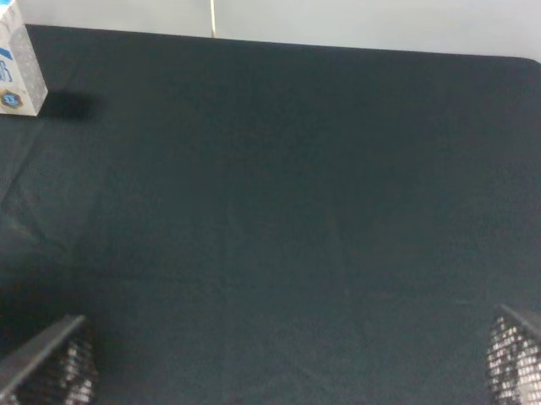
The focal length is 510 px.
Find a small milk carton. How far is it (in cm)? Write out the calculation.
Position in the image: (18, 72)
Endpoints: (24, 23), (24, 115)
Size in pixels = 115 - 23 = 92 px
Real size: about 8.6 cm
Distance from the camera = focal length * real size / size in pixels = 510 * 8.6 / 92 = 47.7 cm
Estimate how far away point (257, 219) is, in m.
0.441
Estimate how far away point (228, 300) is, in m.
0.388
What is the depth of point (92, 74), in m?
0.561
